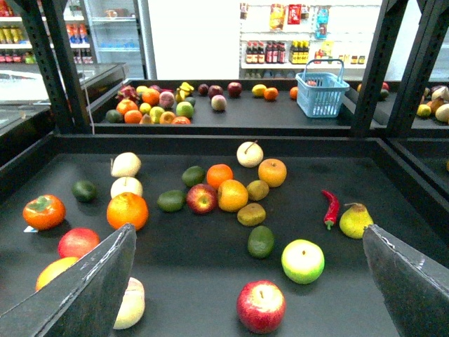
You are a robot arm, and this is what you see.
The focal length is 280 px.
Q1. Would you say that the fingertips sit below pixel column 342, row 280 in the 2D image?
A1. no

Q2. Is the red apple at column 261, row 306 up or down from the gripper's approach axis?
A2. down

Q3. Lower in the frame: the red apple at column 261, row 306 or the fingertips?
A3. the red apple at column 261, row 306

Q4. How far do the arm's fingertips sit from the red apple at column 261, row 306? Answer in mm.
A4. about 399 millimeters

